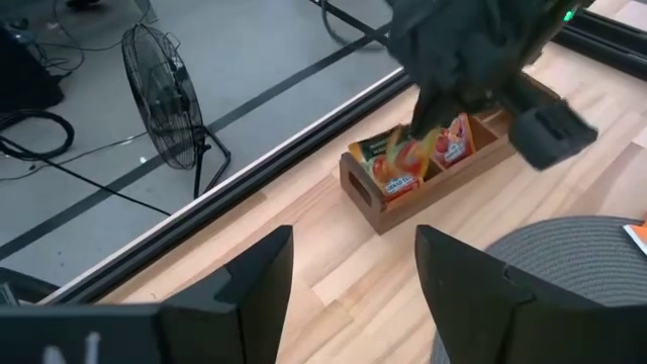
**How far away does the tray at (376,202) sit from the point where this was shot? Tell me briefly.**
From where the picture was taken, the tray at (376,202) is about 12.1 in away.

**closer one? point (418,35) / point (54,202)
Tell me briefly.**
Between point (418,35) and point (54,202), the one that comes first in depth is point (418,35).

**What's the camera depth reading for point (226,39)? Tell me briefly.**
The range from the camera to point (226,39) is 81.1 in.

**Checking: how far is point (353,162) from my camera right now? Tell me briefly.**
The camera sees point (353,162) at a depth of 12.8 in.

